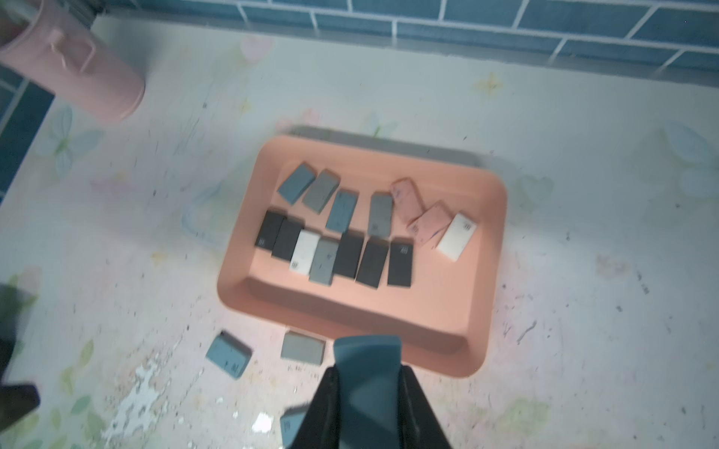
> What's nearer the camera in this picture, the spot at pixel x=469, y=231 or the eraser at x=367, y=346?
The eraser at x=367, y=346.
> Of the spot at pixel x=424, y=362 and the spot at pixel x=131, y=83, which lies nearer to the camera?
The spot at pixel x=424, y=362.
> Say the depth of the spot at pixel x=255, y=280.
30.2 centimeters.
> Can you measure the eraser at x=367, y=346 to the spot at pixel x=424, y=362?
19.2 centimeters.
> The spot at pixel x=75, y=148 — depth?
38.0 centimeters.
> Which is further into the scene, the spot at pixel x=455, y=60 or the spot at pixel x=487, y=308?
The spot at pixel x=455, y=60.
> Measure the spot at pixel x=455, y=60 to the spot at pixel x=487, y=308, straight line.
30.2 centimeters.
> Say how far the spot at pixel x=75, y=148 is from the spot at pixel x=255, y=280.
35.8 centimeters.
